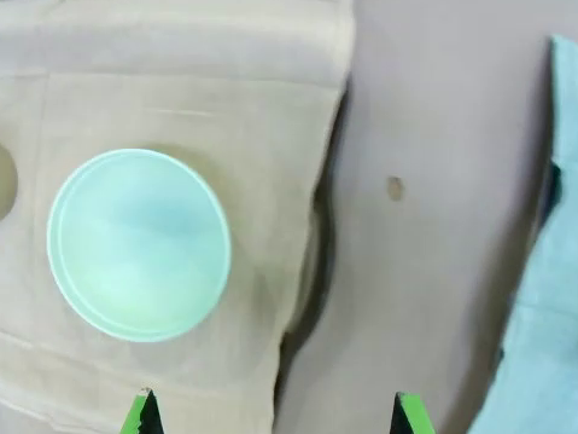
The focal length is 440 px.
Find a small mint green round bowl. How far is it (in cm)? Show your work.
Location: (138, 247)
Edges: (139, 149), (139, 341)
Size in pixels = 341 − 149 = 192 px
Physical size ≈ 11.3 cm
Distance from the camera = focal length × physical size / size in pixels = 440 × 11.3 / 192 = 25.9 cm
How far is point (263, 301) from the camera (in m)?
0.295
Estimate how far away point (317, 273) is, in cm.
26.1
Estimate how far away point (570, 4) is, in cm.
21.4
